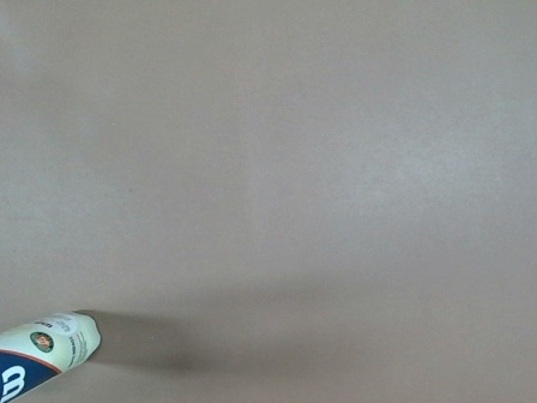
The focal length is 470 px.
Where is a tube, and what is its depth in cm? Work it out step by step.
Position in the image: (22, 362)
Edges: (1, 334), (32, 388)
Size in the image = √((32 - 1)² + (388 - 334)²) = 62 px
Real size ≈ 6.7 cm
Depth = focal length × real size / size in the image = 470 × 6.7 / 62 = 50.8 cm
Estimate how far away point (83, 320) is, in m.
0.609
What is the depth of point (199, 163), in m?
0.611
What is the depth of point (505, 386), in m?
0.634
